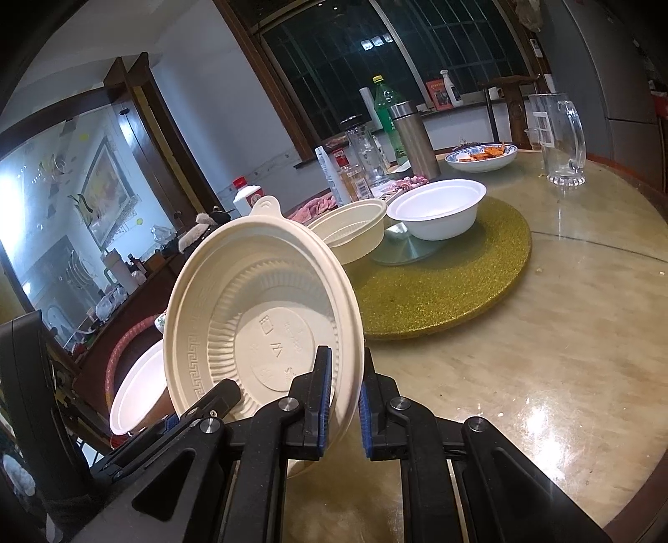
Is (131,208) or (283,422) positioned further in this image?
(131,208)

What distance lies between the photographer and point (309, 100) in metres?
1.467

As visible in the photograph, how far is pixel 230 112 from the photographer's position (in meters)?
1.451

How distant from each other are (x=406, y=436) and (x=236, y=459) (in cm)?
5.6

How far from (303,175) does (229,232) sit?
1730 mm

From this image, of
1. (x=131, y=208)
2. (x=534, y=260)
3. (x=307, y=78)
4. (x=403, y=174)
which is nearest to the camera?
(x=534, y=260)

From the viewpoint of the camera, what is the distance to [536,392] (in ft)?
0.451

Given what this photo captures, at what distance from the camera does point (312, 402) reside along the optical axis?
8.4cm

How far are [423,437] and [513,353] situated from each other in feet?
0.533

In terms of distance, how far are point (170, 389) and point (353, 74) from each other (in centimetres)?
192.3

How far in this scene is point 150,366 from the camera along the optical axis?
10.24 inches

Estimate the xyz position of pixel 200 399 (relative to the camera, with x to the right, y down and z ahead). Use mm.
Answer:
(-88, 70, 132)

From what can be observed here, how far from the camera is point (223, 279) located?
166 millimetres

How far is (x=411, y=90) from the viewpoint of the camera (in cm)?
125.9

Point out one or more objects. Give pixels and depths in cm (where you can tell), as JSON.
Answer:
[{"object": "steel flask", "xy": [416, 138], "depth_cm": 47.4}, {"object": "white bowl", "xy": [439, 209]}, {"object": "glass mug", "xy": [560, 138]}, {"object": "gold glitter turntable", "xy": [459, 284], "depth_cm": 23.7}]

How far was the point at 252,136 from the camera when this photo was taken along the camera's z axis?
5.122 ft

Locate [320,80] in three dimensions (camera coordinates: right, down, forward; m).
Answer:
(-0.147, -1.448, 1.368)

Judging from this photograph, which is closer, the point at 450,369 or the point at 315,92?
the point at 450,369
